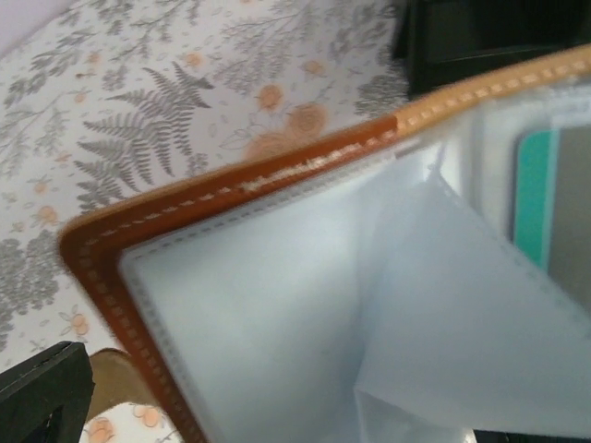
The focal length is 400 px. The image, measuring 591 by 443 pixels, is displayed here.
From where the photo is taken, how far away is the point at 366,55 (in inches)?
13.35

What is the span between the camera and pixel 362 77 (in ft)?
1.09

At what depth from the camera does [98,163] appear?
32.7 cm

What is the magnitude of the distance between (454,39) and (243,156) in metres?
0.20

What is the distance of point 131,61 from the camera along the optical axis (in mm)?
352

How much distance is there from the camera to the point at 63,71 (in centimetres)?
35.4

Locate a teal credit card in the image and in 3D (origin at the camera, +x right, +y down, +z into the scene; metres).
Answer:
(531,194), at (0.042, -0.005, 0.073)

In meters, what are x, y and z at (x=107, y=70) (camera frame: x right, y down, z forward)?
(-0.172, -0.138, 0.352)

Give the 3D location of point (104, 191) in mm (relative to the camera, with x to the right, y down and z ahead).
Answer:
(-158, -25, 320)

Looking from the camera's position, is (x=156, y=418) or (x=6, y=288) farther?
(x=6, y=288)

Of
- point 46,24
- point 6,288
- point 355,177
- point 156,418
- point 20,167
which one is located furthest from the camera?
point 46,24

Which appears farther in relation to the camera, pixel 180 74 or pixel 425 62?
pixel 180 74

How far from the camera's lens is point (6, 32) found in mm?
357

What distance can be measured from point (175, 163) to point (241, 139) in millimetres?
57

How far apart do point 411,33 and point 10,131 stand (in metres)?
0.34

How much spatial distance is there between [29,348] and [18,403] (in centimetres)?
27.9

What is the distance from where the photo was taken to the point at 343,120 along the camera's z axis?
0.33 m

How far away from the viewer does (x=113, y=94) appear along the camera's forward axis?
1.131 ft
